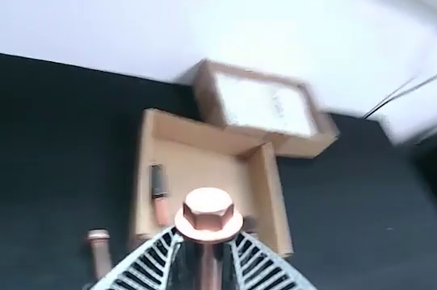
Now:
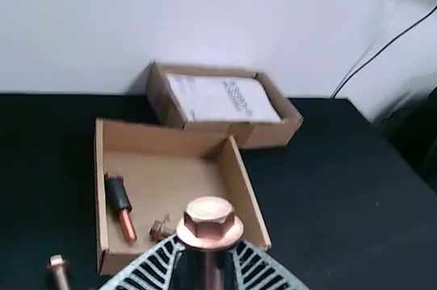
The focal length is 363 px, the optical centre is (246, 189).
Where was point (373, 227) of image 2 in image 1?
[383, 252]
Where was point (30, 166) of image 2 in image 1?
[82, 141]
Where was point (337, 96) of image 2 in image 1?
[369, 117]
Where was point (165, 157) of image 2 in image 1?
[202, 152]
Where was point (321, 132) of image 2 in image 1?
[350, 150]
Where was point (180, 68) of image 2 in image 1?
[229, 69]
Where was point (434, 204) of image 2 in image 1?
out of view
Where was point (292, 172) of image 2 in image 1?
[316, 186]
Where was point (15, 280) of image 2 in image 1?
[58, 245]
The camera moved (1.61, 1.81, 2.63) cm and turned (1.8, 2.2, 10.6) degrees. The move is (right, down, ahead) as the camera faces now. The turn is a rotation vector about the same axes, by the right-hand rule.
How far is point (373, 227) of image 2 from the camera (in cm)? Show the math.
In image 1: (383, 252)
Lens distortion: small
Corrected for the turn = (383, 252) rotated by (-1.8, -2.2, -10.6) degrees = (378, 238)
Shift in y = 238 - 227 = 11 px
Pixels from centre = 238 - 189 = 49 px
Depth = (focal length · move down - pixels from centre · move ahead) / shift = (363 · 1.81 - 49 · 2.63) / 11 = (657.03 - 128.87) / 11 = 528.16 / 11 = 48.0 cm
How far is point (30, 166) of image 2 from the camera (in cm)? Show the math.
In image 1: (82, 141)
Lens distortion: small
Corrected for the turn = (82, 141) rotated by (-1.8, -2.2, -10.6) degrees = (60, 184)
Shift in x = 60 - 30 = 30 px
Pixels from centre = 60 - 246 = -186 px
Depth = (focal length · move right - pixels from centre · move ahead) / shift = (363 · 1.61 - (-186) · 2.63) / 30 = (584.43 - (-489.18)) / 30 = 1073.61 / 30 = 35.8 cm
